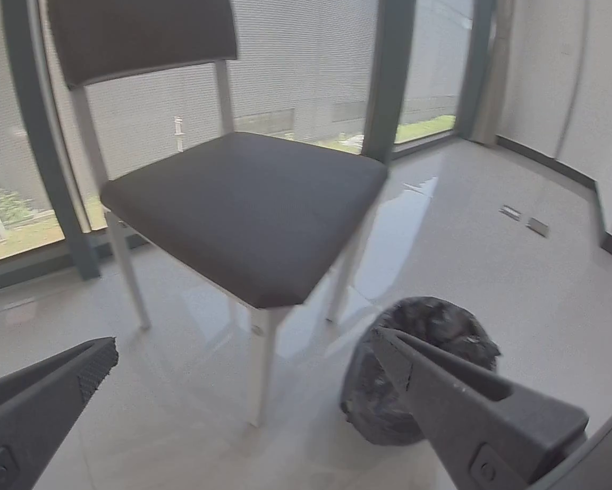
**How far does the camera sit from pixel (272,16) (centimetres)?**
about 78.0 cm

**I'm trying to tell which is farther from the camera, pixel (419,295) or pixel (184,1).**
pixel (419,295)

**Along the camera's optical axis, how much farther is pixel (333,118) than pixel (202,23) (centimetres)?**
about 88.0 cm

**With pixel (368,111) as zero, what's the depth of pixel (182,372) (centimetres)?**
about -84.6 cm

